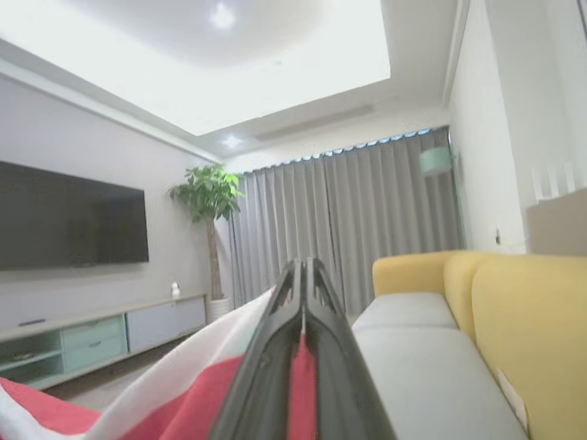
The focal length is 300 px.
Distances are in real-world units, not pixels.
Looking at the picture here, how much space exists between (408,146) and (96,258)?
3.468 meters

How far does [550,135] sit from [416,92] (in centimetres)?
210.1

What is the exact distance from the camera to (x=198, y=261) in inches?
147.36

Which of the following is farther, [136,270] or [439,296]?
[136,270]

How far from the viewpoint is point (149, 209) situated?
10.528 feet

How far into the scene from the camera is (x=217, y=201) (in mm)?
3665

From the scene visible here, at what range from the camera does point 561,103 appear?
145.7 centimetres

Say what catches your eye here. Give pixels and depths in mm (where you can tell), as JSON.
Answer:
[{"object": "garment", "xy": [203, 397]}, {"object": "low cabinet", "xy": [62, 342], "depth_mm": 1882}, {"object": "plant", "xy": [208, 202], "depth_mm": 3650}, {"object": "TV", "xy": [66, 214], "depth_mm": 2342}]

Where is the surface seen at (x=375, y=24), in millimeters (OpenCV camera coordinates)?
(616, -1475, 2342)

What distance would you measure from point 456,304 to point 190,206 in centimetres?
303.0

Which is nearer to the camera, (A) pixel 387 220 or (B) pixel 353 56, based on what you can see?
(B) pixel 353 56

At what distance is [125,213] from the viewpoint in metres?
2.814

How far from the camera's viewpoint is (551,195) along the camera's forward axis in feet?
4.531

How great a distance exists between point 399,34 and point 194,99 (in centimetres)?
192.9

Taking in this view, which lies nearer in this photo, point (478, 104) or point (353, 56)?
point (478, 104)

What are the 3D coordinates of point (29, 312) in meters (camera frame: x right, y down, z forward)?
(-1.867, 0.652, 2.065)

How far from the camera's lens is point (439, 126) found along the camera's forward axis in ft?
11.566

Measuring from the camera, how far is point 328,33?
7.851 feet
